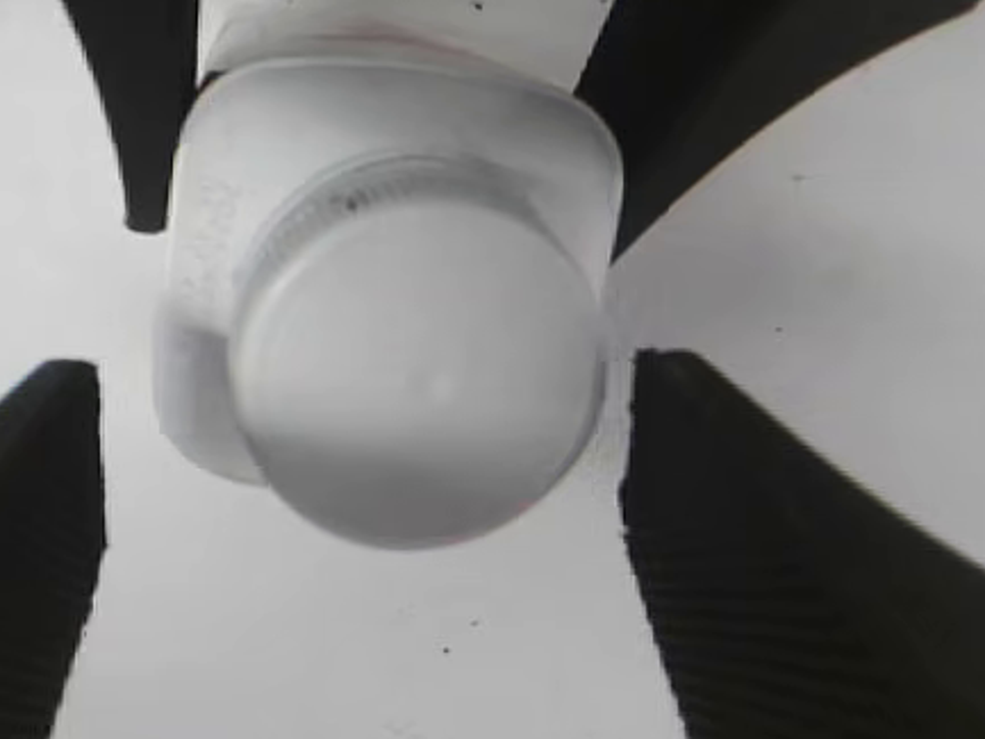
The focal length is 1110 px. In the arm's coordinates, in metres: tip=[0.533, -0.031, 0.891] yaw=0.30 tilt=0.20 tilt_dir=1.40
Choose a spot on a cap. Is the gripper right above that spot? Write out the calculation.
Cap: pixel (412, 367)
Going straight down, the gripper lands at: (372, 444)
Gap right in the image ≈ 0.004 m
Gap up in the image ≈ 0.009 m
Image right, in the arm's axes = (cos(yaw), sin(yaw)) = (cos(0.30), sin(0.30)) = (0.955, 0.296)
Image up, in the arm's axes = (-sin(yaw), cos(yaw)) = (-0.296, 0.955)
Move = gap right × image right + gap up × image up = 0.004 × (0.955, 0.296) + 0.009 × (-0.296, 0.955) = (0.001, 0.010) m
Target = tip + move = (0.533, -0.031) + (0.001, 0.010) = (0.534, -0.021) m
Distance to move = √(0.001² + 0.010²) = 0.010 m
Lined up (within 0.02 m)? 0.010 < 0.02, so yes
